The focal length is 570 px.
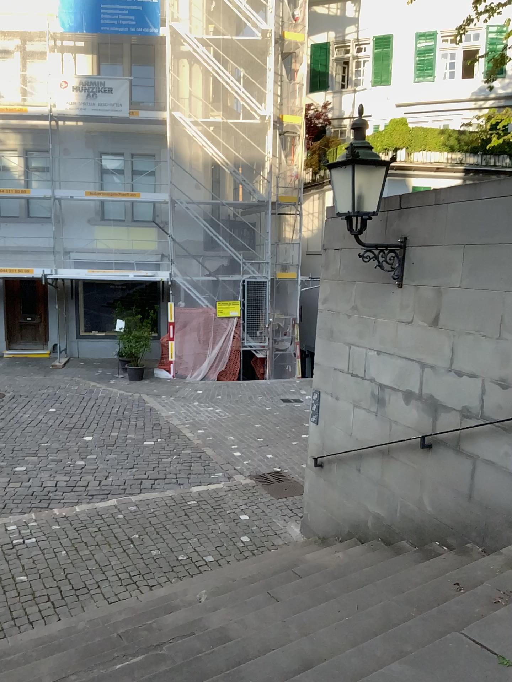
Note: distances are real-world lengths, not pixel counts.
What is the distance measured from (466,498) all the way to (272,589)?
148 cm

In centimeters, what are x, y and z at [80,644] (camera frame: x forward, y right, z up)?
(357, -109, -195)

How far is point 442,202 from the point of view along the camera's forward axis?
4.15 m

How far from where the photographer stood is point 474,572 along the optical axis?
10.7 ft

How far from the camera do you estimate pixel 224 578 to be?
453 centimetres

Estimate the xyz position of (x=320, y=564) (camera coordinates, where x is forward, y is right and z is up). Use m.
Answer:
(4.20, 0.48, -1.70)

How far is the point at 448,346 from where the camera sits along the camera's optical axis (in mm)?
4137

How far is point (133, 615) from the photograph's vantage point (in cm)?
400

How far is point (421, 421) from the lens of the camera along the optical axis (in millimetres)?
4402

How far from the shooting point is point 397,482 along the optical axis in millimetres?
4648

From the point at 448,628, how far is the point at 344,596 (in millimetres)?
953

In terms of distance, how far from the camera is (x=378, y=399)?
16.3ft

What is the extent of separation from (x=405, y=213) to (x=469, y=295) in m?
1.00

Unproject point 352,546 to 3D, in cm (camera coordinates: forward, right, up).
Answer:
(466, 79, -174)

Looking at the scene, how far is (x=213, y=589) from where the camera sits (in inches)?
167
